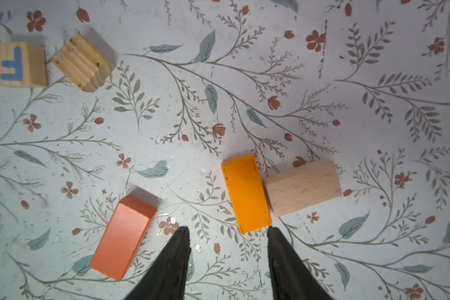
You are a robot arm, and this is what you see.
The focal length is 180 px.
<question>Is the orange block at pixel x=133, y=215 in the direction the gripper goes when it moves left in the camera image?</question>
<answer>Yes.</answer>
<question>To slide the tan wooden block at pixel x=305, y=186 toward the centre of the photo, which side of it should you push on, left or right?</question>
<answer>Right.</answer>
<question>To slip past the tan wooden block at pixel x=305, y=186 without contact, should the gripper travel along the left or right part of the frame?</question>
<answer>Left.</answer>
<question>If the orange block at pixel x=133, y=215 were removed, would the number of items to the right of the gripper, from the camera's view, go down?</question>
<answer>No.</answer>
